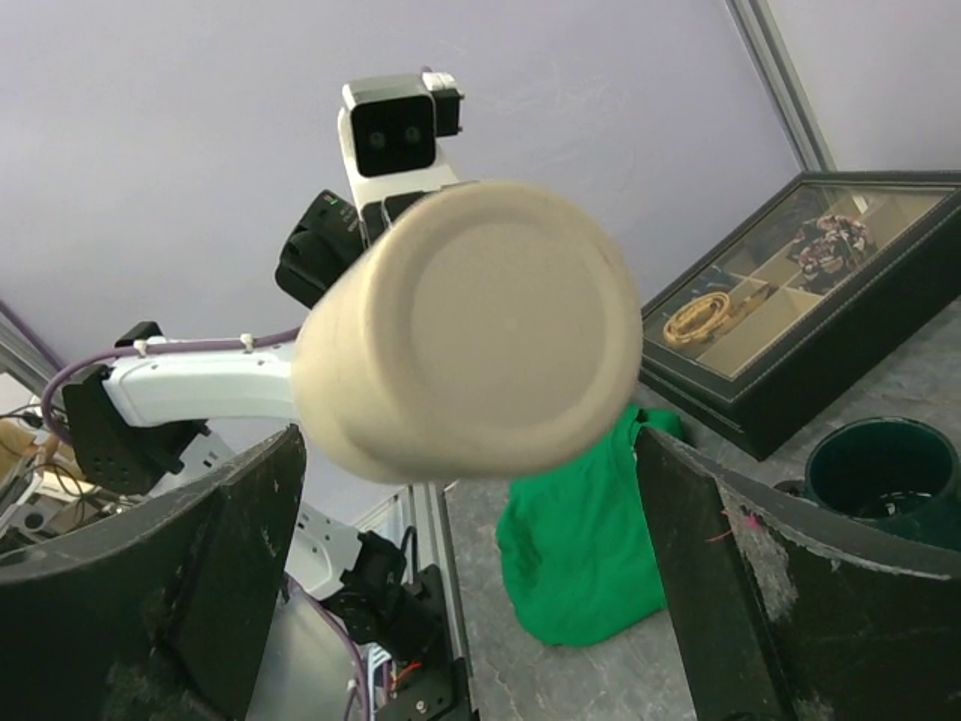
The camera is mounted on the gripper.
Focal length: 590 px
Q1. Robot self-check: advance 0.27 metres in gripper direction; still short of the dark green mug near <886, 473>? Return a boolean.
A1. False

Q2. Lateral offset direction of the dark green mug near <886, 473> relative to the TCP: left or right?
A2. Right

